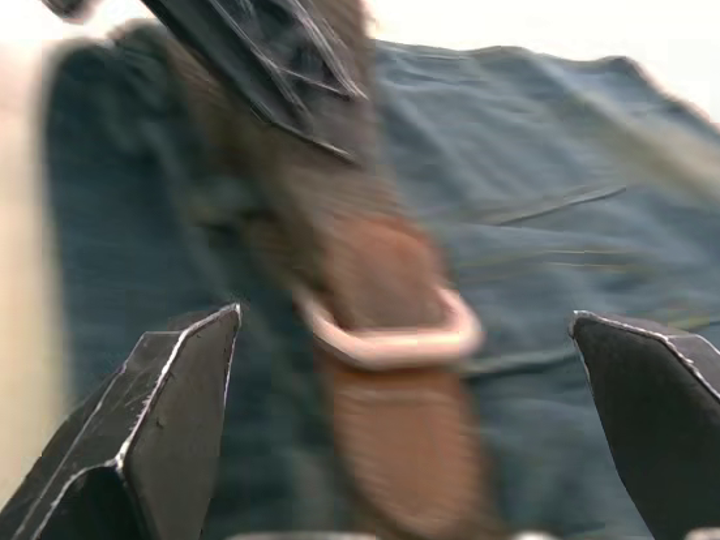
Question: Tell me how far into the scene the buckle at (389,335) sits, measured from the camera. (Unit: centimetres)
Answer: 12.2 cm

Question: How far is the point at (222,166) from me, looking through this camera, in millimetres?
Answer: 159 mm

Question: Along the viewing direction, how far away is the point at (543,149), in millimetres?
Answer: 269 mm

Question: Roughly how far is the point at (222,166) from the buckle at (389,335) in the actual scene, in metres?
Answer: 0.078 m

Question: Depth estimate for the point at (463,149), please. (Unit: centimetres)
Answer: 23.5 cm

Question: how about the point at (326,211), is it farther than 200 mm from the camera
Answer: no

